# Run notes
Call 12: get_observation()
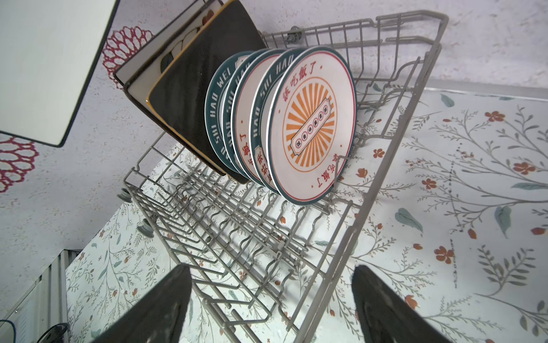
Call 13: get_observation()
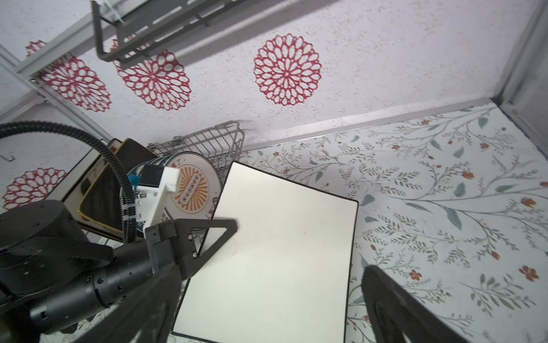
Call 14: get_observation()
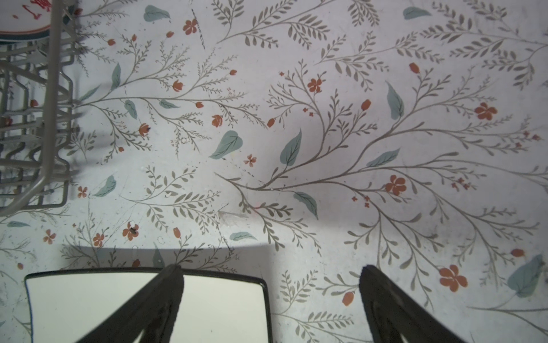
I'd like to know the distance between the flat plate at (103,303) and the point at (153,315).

I'd say 146 mm.

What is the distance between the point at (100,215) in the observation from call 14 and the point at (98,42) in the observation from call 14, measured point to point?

The distance is about 177 mm.

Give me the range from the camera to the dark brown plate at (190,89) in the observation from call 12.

265 mm from the camera.

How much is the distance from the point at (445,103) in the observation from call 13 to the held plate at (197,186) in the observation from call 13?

My estimate is 644 mm.

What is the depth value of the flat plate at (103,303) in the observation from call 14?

The depth is 164 mm.

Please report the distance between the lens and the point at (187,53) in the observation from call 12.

It's 252 mm away.

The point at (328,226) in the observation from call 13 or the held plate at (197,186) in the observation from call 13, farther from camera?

The held plate at (197,186) in the observation from call 13 is further away.

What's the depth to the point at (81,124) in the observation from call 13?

About 681 mm from the camera.

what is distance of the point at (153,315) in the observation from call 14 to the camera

I'd estimate 73 mm.

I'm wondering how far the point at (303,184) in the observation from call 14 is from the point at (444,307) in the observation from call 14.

They're about 137 mm apart.

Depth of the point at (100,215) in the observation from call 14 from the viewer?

Around 191 mm.

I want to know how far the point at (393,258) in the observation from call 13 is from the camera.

314 mm from the camera.

